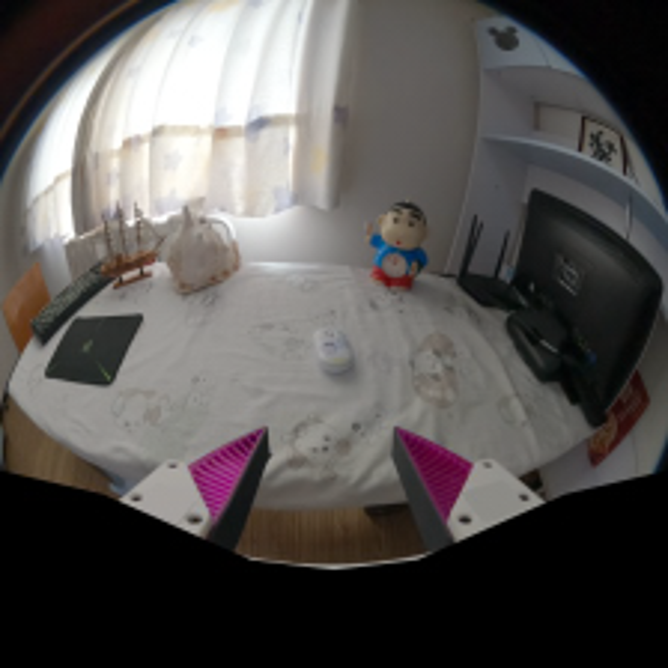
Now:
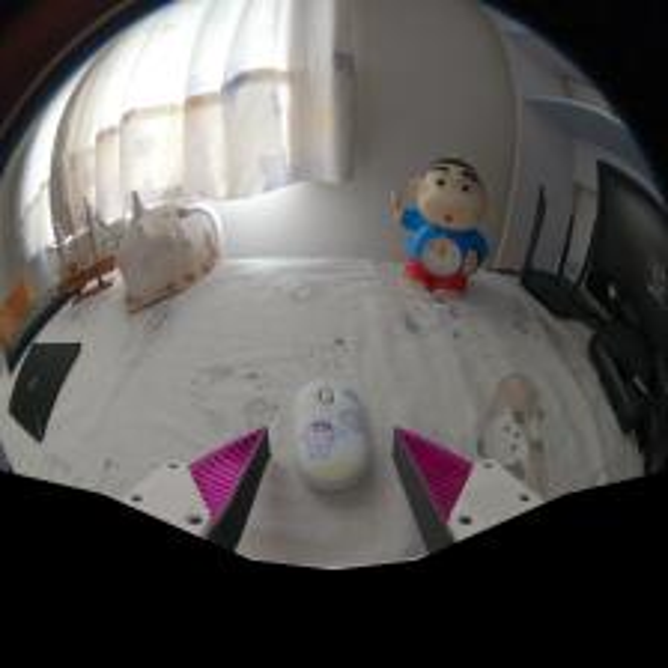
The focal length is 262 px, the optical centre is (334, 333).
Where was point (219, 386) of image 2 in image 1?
[267, 332]
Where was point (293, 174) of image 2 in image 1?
[293, 199]
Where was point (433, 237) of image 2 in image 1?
[390, 253]
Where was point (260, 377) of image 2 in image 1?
[291, 328]
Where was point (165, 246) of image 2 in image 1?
[213, 249]
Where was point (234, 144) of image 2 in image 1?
[254, 175]
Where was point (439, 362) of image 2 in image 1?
[389, 324]
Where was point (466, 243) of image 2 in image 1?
[411, 257]
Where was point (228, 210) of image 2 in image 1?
[242, 224]
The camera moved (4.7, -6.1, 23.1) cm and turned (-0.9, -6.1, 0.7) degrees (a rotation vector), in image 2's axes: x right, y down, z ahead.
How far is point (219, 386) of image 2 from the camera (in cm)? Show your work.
Same point in image 1: (267, 332)
Lens distortion: too large to triangulate
Estimated depth ≈ 24.5 cm
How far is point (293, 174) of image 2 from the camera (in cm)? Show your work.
Same point in image 1: (293, 199)
Lens distortion: too large to triangulate
Estimated depth ≈ 55.9 cm
